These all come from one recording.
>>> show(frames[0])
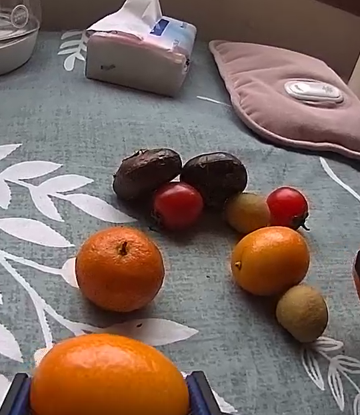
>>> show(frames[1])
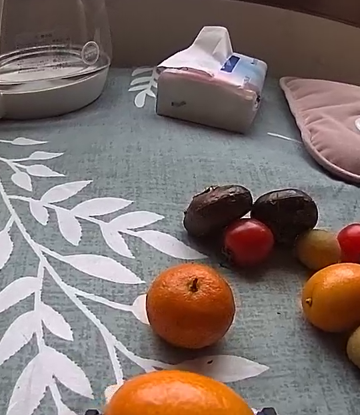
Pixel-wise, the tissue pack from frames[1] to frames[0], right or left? left
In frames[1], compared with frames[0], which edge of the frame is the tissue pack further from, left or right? left
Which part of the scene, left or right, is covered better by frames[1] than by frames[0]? left
